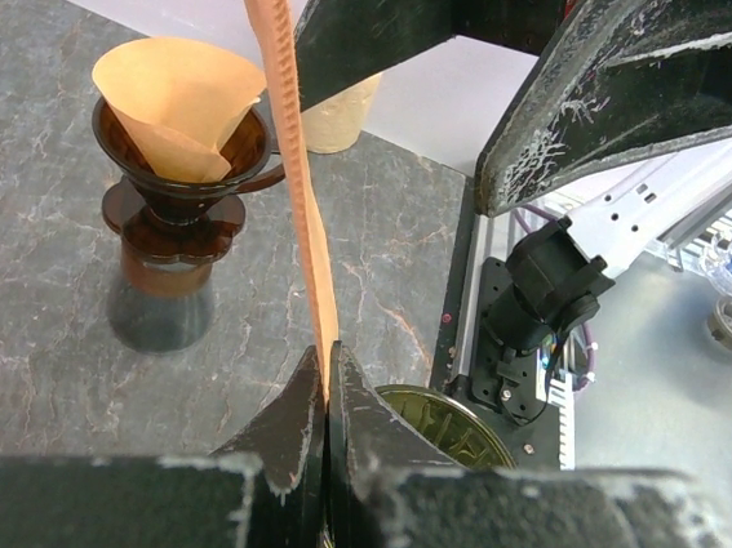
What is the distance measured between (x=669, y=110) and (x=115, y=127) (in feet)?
0.94

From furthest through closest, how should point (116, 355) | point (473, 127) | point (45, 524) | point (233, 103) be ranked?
point (473, 127), point (116, 355), point (233, 103), point (45, 524)

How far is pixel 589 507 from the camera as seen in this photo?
3.2 cm

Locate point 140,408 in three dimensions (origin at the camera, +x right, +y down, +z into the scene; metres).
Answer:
(-0.179, 0.106, 0.429)

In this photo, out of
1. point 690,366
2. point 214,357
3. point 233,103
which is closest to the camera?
point 233,103

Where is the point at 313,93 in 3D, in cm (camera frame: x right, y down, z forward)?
(-1.6, -5.4, 16.7)

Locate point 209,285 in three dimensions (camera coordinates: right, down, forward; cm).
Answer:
(-14.4, 1.1, 50.4)

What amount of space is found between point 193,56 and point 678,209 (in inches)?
15.19

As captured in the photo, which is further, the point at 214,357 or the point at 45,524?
the point at 214,357

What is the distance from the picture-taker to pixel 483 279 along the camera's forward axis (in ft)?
2.09

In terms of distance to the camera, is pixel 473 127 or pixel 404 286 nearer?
pixel 404 286

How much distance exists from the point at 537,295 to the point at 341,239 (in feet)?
0.72

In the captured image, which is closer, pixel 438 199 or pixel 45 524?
pixel 45 524

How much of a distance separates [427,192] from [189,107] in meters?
0.41

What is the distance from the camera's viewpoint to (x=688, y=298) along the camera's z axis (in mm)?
772

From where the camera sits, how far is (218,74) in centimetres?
36.1

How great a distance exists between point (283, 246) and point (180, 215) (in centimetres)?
21.9

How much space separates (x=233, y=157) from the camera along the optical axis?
1.202 ft

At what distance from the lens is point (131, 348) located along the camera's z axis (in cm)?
45.6

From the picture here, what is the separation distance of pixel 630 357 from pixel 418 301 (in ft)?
0.87

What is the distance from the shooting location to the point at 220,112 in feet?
1.19

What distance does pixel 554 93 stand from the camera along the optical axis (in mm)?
110

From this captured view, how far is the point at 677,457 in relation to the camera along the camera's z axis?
0.59 meters
